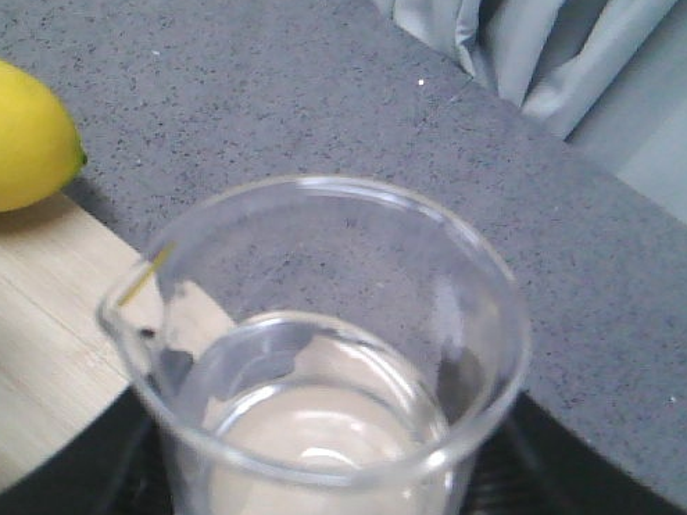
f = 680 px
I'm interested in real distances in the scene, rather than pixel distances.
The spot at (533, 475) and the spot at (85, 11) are 425 mm apart.
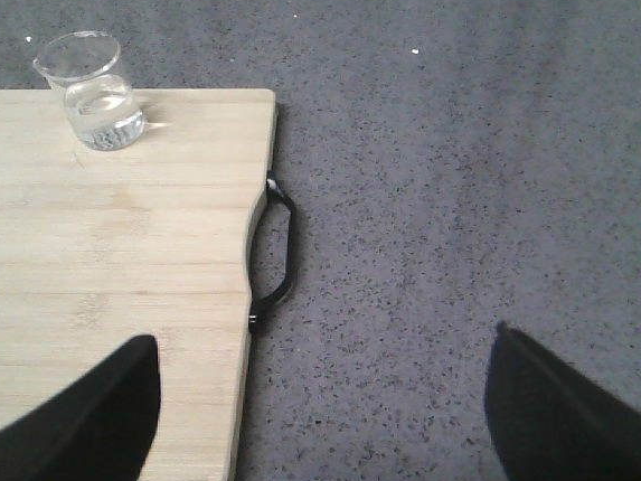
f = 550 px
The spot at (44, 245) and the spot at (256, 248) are 121 mm apart.
